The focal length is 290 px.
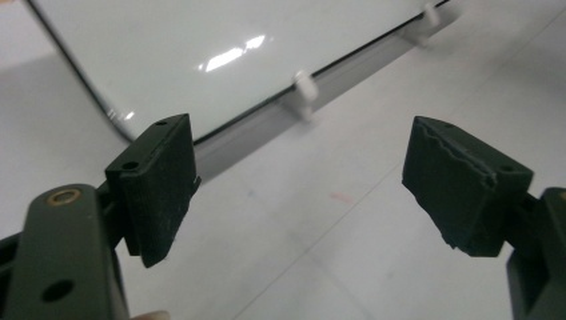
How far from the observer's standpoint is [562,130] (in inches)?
9.59

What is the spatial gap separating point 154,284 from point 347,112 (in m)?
0.179

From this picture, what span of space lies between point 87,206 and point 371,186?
166 mm

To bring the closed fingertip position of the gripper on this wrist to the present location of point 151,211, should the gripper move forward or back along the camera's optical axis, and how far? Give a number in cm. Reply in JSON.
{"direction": "back", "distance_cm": 3.2}

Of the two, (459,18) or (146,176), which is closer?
(146,176)

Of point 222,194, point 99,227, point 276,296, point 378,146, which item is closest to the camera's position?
point 99,227

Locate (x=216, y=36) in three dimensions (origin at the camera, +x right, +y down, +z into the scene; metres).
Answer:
(-0.041, -0.076, 0.177)

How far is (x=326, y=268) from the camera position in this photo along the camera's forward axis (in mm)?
161

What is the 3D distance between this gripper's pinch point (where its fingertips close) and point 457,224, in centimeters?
5.7

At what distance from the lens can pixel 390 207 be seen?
0.187 metres

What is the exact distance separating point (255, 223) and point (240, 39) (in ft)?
0.382

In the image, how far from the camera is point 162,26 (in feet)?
0.532

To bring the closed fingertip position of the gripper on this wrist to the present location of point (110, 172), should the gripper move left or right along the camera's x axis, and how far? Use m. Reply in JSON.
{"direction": "left", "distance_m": 0.048}

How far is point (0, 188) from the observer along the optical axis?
175mm

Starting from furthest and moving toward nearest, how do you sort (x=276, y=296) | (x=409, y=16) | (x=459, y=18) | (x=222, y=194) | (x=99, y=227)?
(x=459, y=18)
(x=409, y=16)
(x=222, y=194)
(x=276, y=296)
(x=99, y=227)

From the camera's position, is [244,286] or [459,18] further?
[459,18]

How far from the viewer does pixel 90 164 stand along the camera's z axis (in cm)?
19.0

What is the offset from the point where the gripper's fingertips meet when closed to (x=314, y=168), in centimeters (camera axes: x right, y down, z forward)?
(1.7, 1.0, 9.2)

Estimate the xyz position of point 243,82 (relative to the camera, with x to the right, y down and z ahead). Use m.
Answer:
(-0.025, -0.050, 0.185)

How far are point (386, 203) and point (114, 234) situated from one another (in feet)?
0.524

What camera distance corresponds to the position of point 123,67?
152mm

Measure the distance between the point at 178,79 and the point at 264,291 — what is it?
12.7 cm

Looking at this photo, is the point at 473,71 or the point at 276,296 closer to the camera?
the point at 276,296

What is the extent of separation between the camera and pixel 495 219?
0.244 ft

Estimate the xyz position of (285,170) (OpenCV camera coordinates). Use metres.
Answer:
(0.001, 0.007, 0.198)

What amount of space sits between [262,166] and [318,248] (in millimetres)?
66

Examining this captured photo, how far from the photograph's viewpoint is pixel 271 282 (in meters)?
0.155
